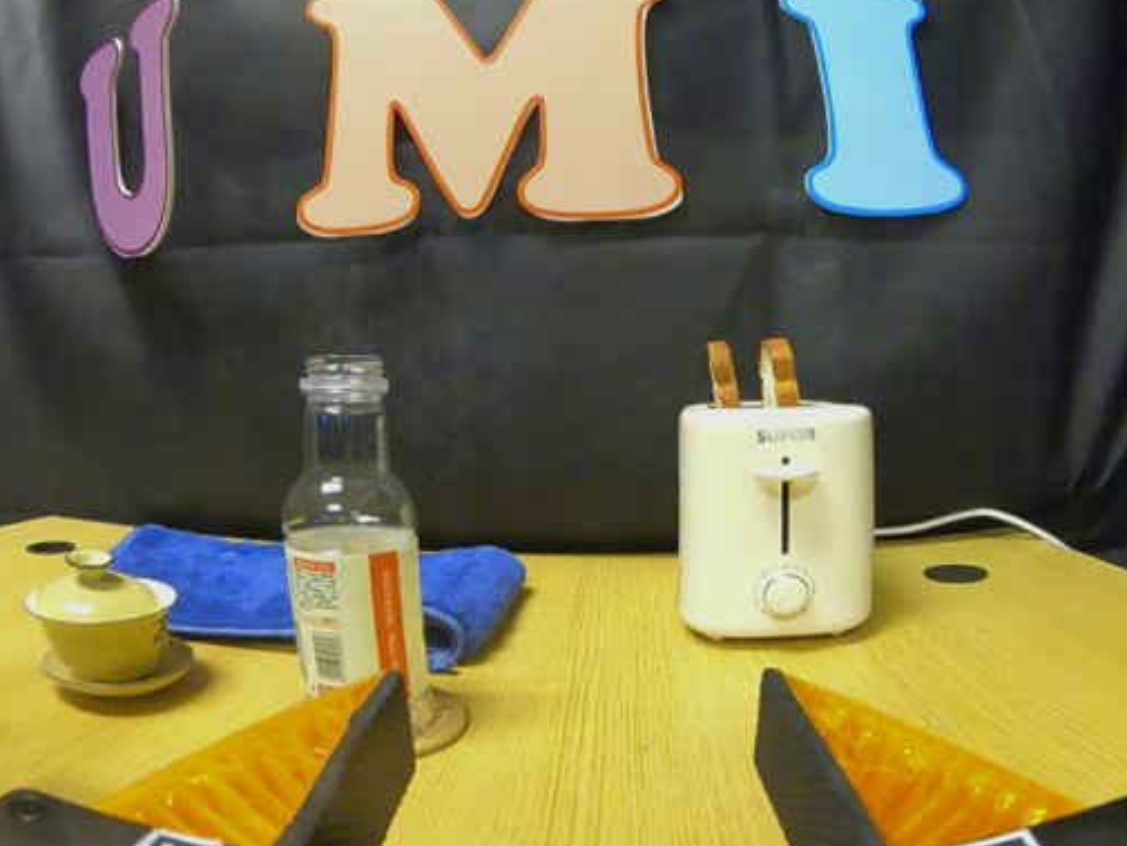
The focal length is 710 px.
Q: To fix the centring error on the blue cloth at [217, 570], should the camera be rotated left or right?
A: left
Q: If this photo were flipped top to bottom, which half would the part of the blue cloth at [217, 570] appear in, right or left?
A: left
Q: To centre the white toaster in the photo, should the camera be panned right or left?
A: right
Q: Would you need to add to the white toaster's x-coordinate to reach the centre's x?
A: no
